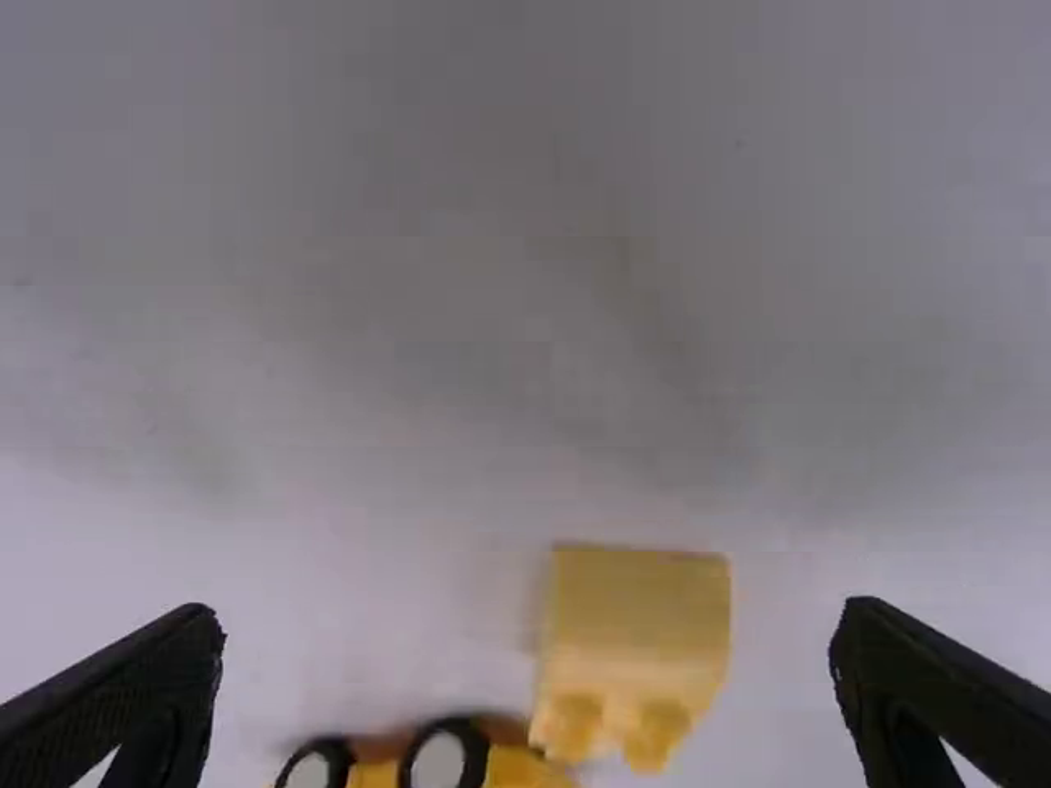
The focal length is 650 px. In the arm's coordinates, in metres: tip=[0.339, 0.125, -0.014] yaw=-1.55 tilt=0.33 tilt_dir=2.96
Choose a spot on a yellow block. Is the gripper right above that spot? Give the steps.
Yellow block: at (636, 642)
Where the gripper would land: (540, 501)
Error right in the image ≈ 0.018 m
Error up in the image ≈ -0.017 m
Image right, in the arm's axes = (cos(yaw), sin(yaw)) = (cos(-1.55), sin(-1.55)) = (0.021, -1.000)
Image up, in the arm's axes = (-sin(yaw), cos(yaw)) = (1.000, 0.021)
Move = error right · image right + error up · image up = 0.018 · (0.021, -1.000) + (-0.017) · (1.000, 0.021) = (-0.017, -0.018) m
Target = tip + move = (0.339, 0.125) + (-0.017, -0.018) = (0.322, 0.107) m
Length of the move = √((-0.017)² + (-0.018)²) = 0.025 m
Lined up (within 0.02 m)? 0.025 ≥ 0.02, so no
